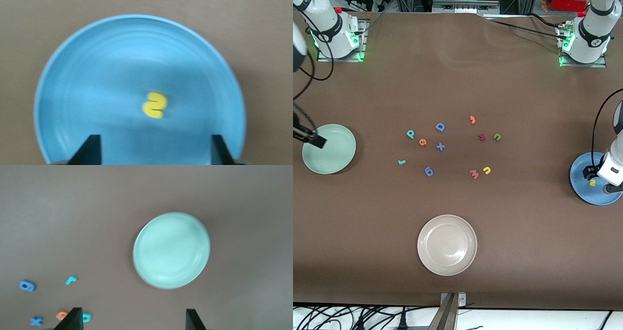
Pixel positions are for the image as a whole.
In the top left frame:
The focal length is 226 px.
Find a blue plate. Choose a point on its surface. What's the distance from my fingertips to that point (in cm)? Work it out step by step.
Where the fingertips would meet: pixel (156, 142), depth ≈ 16.4 cm
Blue plate: pixel (98, 72), depth ≈ 22.1 cm
Ahead = object depth − fingertip depth = 22.1 − 16.4 = 5.7 cm
Right of the fingertips ≈ -6.0 cm
Down from the fingertips ≈ -4.7 cm
Straight-line distance = √(ahead² + right² + down²) = √(5.7² + (-6.0)² + (-4.7)²) = 9.5 cm
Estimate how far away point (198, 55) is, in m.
0.205
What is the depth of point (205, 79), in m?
0.210
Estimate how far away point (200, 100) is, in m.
0.215
